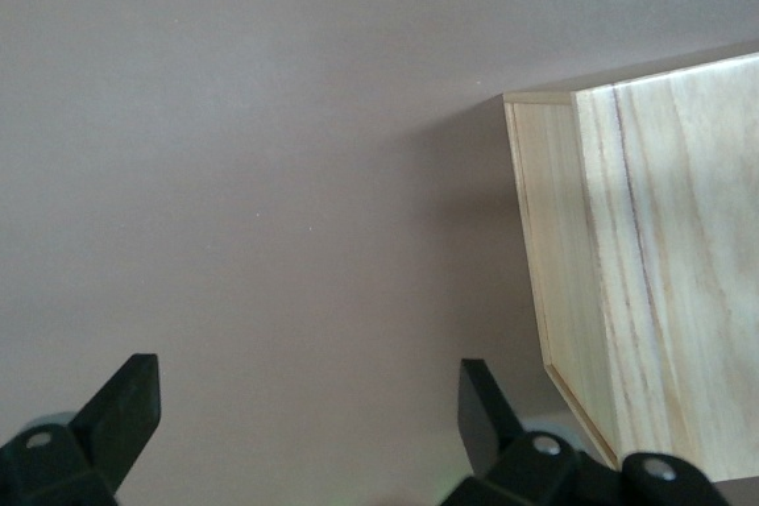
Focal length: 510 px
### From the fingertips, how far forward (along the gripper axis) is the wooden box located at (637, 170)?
21.9 cm

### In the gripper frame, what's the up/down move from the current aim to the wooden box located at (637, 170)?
up 6.2 cm

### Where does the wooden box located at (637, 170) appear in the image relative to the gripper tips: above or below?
above

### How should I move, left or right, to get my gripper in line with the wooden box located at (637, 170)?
right

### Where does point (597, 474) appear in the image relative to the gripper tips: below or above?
below

